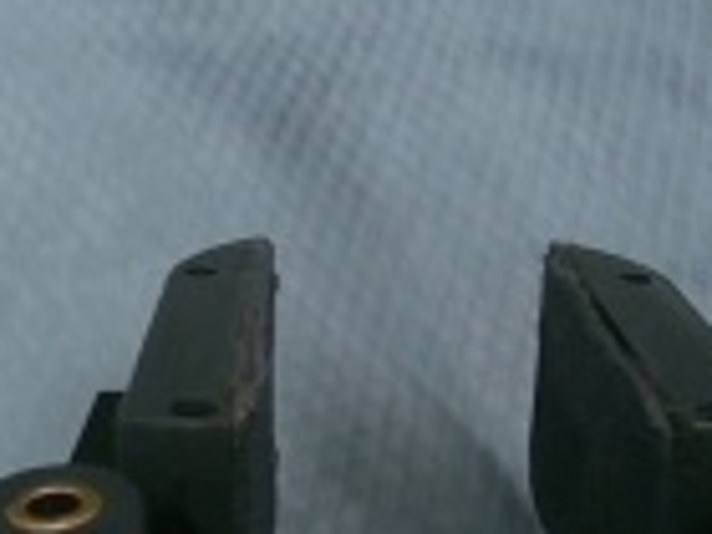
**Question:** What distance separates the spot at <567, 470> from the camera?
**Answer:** 8.7 cm

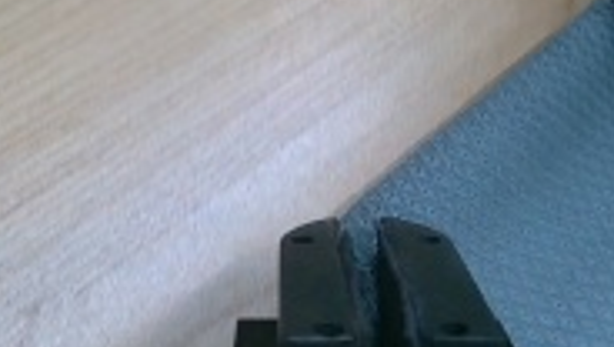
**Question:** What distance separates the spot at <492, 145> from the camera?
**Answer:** 11.7 cm

